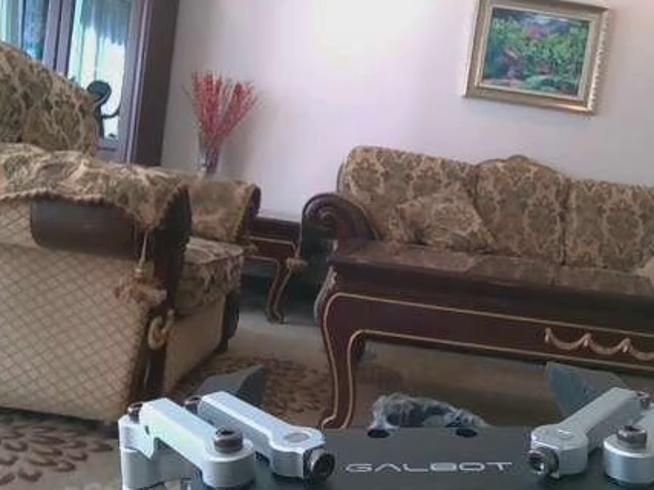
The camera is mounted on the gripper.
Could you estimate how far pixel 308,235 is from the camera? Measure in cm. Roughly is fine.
280cm
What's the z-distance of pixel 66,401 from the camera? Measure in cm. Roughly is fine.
146cm
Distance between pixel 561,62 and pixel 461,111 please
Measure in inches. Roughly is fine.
26in
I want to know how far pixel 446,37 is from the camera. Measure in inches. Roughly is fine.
138in
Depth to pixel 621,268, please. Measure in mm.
3065mm
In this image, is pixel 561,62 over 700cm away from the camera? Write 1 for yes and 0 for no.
0
